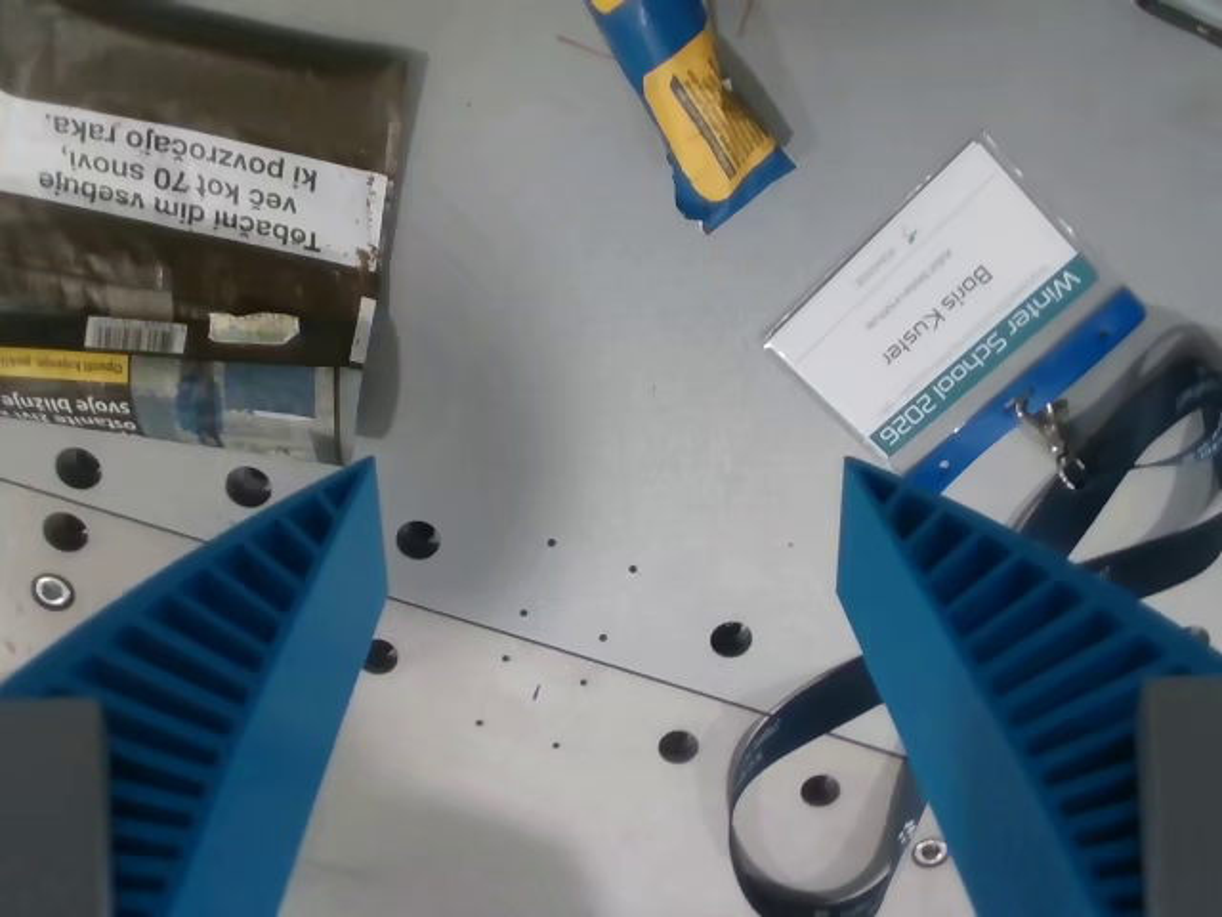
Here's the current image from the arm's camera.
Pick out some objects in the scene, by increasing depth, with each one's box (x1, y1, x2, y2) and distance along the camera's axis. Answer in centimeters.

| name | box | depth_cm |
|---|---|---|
| blue yellow snack wrapper | [586, 0, 794, 233] | 38.4 |
| brown tobacco pouch | [0, 0, 409, 367] | 41.2 |
| name badge with lanyard | [727, 138, 1222, 917] | 43.8 |

